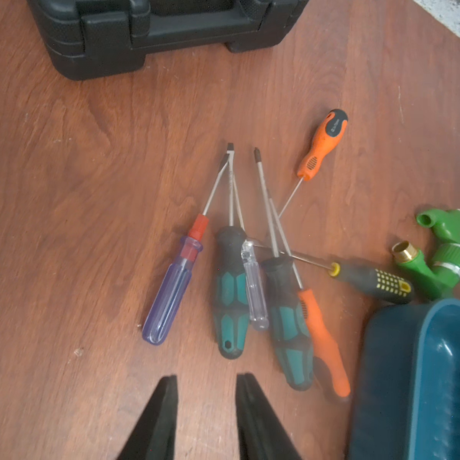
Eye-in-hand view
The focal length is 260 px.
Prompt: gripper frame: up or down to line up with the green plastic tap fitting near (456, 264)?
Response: down

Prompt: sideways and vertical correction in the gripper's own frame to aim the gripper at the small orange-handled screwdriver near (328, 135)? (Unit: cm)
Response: 12.5 cm to the right and 5.3 cm up

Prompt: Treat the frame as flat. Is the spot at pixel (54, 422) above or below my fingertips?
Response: below

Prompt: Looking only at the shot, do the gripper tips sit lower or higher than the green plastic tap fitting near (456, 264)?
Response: lower

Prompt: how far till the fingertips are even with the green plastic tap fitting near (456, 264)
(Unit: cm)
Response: ~19.3 cm

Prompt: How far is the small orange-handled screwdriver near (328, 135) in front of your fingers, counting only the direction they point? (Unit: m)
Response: ~0.225 m

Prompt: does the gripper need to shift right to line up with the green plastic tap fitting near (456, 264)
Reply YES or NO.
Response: YES

